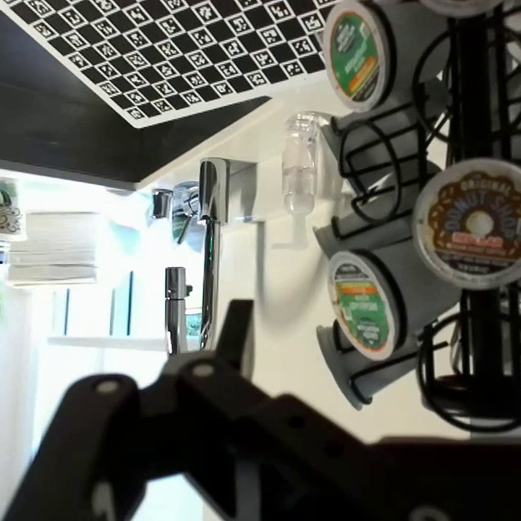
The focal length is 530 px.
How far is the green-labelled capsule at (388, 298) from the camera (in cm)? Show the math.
True span ≈ 4.5 cm
Opposite edges: (344, 252), (418, 329)
Span in pixels = √((418 − 344)² + (329 − 252)²) = 107 px
Distance from the camera = focal length × true span / span in pixels = 530 × 4.5 / 107 = 22.3 cm
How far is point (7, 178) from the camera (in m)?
1.05
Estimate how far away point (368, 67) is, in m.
0.25
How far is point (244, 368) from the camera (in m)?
0.13
